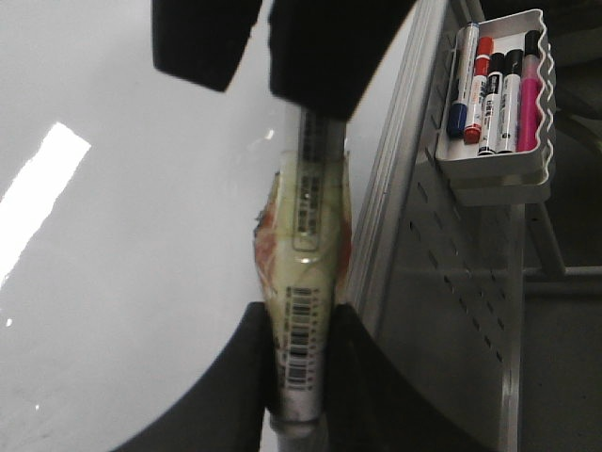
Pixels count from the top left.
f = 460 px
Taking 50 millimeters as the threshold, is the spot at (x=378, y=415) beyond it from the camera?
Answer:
yep
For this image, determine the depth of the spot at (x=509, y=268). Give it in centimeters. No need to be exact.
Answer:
63 centimeters
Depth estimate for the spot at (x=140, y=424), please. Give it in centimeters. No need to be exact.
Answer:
16 centimeters
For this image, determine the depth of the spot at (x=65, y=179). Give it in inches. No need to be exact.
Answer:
7 inches
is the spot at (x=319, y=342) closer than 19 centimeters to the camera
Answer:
yep
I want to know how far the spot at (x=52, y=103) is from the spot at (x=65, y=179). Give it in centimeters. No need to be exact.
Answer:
4 centimeters
